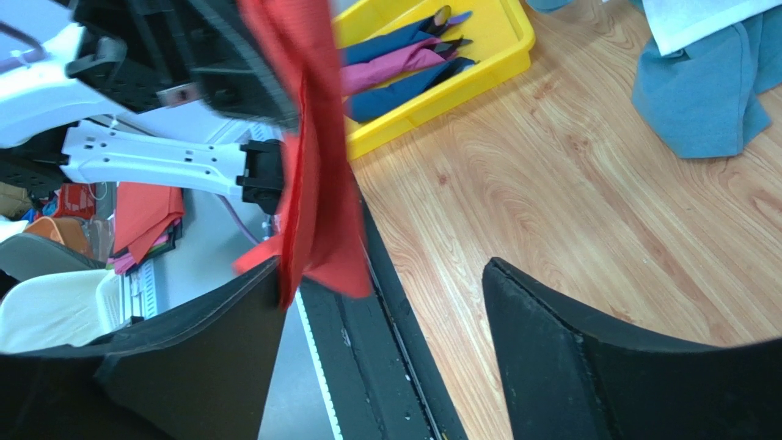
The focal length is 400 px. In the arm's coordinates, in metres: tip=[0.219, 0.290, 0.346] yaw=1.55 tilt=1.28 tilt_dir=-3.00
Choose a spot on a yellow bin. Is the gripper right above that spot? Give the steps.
Yellow bin: at (440, 110)
Spot straight below the gripper: (535, 329)
Gap right in the image ≈ -0.086 m
Gap up in the image ≈ 0.299 m
Image right, in the arm's axes = (cos(yaw), sin(yaw)) = (cos(1.55), sin(1.55)) = (0.021, 1.000)
Image up, in the arm's axes = (-sin(yaw), cos(yaw)) = (-1.000, 0.021)
Move = gap right × image right + gap up × image up = -0.086 × (0.021, 1.000) + 0.299 × (-1.000, 0.021) = (-0.301, -0.080) m
Goal = tip + move = (0.219, 0.290) + (-0.301, -0.080) = (-0.082, 0.210) m
Length of the move = √((-0.301)² + (-0.080)²) = 0.311 m
Lined up (within 0.02 m)? 0.311 ≥ 0.02, so no
